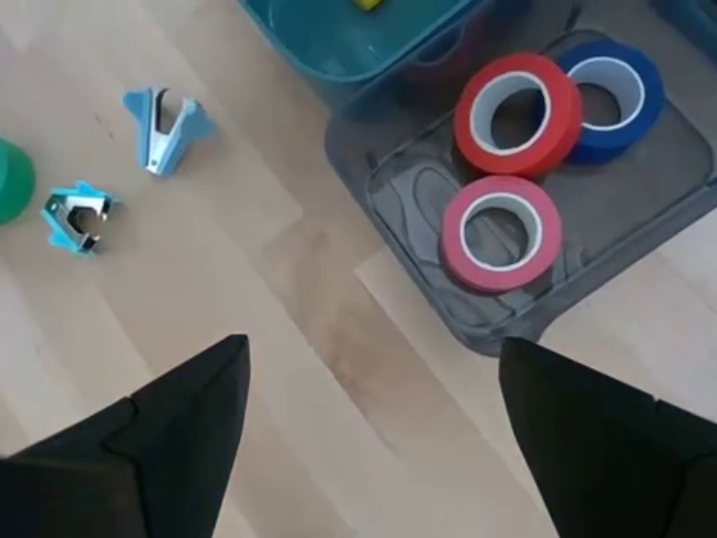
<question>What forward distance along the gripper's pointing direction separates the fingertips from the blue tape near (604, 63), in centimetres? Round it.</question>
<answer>Moving straight along its axis, the tool tip reaches the level of the blue tape near (604, 63) after 20 cm.</answer>
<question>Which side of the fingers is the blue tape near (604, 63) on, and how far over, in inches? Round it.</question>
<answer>The left/right gap between the gripper fingers and the blue tape near (604, 63) measures 5 in to the right.</answer>
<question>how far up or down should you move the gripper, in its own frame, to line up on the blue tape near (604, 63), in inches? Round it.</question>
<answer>The up/down move of the end effector in its own frame that lines it up with the blue tape near (604, 63) is 3 in up.</answer>
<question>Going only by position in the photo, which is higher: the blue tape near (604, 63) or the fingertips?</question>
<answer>The blue tape near (604, 63) is higher in the photo.</answer>
